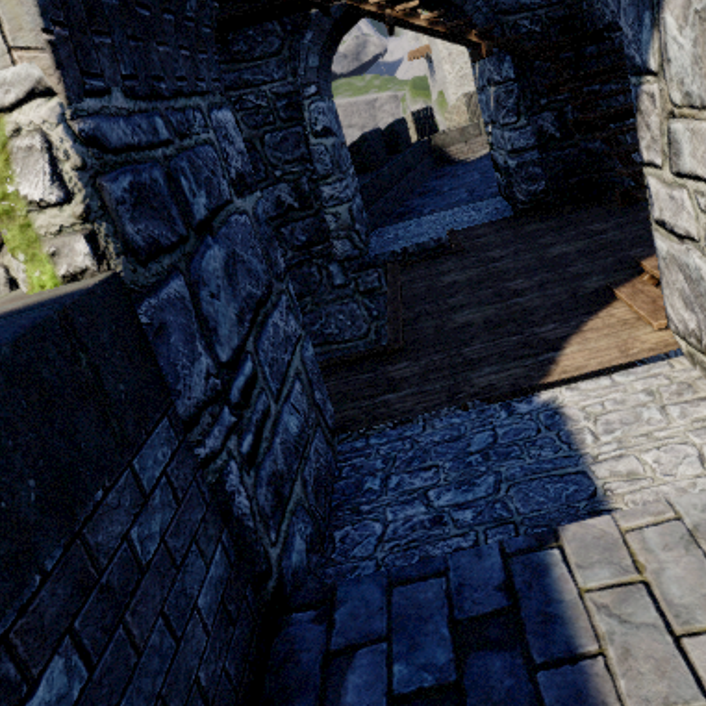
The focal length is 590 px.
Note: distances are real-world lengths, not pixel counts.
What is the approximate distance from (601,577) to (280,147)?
882 centimetres

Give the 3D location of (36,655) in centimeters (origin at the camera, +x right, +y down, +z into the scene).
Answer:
(-72, 68, 160)

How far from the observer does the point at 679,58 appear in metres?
3.05

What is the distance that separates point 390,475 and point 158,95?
2.88m

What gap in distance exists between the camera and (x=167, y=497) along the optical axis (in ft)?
7.55

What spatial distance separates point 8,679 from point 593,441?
3.41 metres

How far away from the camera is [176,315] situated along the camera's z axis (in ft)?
8.44

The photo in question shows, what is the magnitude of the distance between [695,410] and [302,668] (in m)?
2.94

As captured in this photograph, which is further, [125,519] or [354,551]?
[354,551]

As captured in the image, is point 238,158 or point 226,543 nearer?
point 226,543

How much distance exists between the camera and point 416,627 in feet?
8.51

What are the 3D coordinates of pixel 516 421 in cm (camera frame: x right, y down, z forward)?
(124, 49, 447)

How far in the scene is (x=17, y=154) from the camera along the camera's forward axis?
2089mm

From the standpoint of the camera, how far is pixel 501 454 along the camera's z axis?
417cm

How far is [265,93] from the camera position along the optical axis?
944 cm

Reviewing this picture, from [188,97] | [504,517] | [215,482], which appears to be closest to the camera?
[215,482]

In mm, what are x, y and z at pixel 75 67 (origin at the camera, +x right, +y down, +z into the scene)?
(-1007, -1052, 2154)

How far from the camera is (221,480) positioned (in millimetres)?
2700

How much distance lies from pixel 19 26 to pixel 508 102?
844 cm

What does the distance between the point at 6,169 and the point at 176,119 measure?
112 centimetres

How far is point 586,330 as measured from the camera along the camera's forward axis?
5366 mm

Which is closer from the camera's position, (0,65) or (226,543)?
(0,65)

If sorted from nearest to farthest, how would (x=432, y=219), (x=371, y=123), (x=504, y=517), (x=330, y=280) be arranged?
(x=504, y=517) < (x=330, y=280) < (x=432, y=219) < (x=371, y=123)
